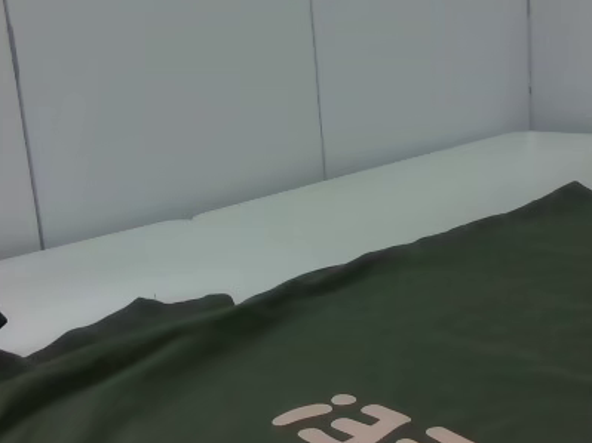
Q1. Could you estimate how far the spot at pixel [540, 408] is from the camera?
A1. 46.2 cm.

Q2. The spot at pixel [362, 328] and the spot at pixel [233, 131]: which of them is farther from the lens?
A2. The spot at pixel [233, 131].

Q3. depth of the spot at pixel [117, 55]
A3. 92.9 cm.

Q4. Need depth of the spot at pixel [168, 369] from the camera.
A4. 53.3 cm.

Q5. Report the depth value at the spot at pixel [285, 218].
A5. 93.1 cm.

Q6. distance camera the spot at pixel [520, 205]
A6. 89.3 cm.

Q7. Measure how far the spot at pixel [540, 408] and the spot at pixel [233, 131] are from each other.
A7. 63.3 cm.

Q8. How far do you reckon the spot at pixel [520, 205] is from the spot at pixel [168, 369]?
A8. 47.6 cm.

